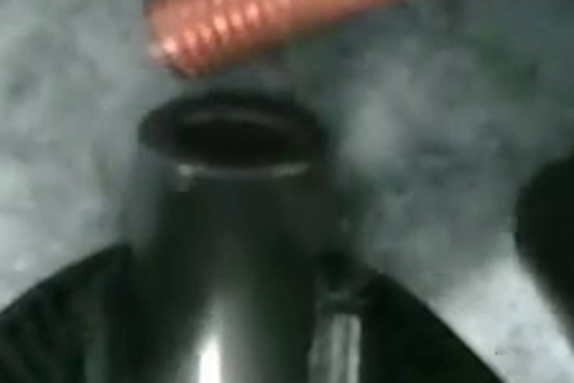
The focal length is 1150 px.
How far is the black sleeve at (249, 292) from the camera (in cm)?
11.9
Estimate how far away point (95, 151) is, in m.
0.13
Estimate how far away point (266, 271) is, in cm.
11.1
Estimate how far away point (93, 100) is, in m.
0.13
